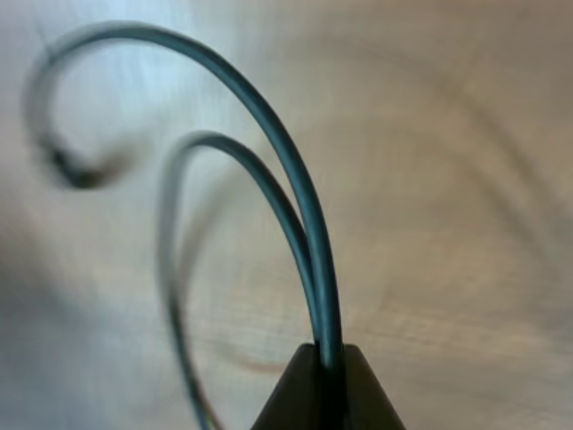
Tell me the distance between the camera and the spot at (167, 154).
1. 0.19 m 2. 0.10 m
1. 0.19 m
Let me know the depth of the spot at (401, 61).
1. 0.07 m 2. 0.15 m
2. 0.15 m
Depth of the spot at (524, 23) from the viewer?
1. 0.06 m 2. 0.13 m
2. 0.13 m
Distance, the spot at (58, 34) to the spot at (473, 323)?
1. 0.10 m 2. 0.05 m 3. 0.20 m 4. 0.37 m
3. 0.20 m
the spot at (58, 34) or the spot at (473, 323) nearer to camera
1. the spot at (473, 323) 2. the spot at (58, 34)
1. the spot at (473, 323)
Give me the range from the camera to the spot at (208, 385).
1. 0.13 m 2. 0.21 m
2. 0.21 m
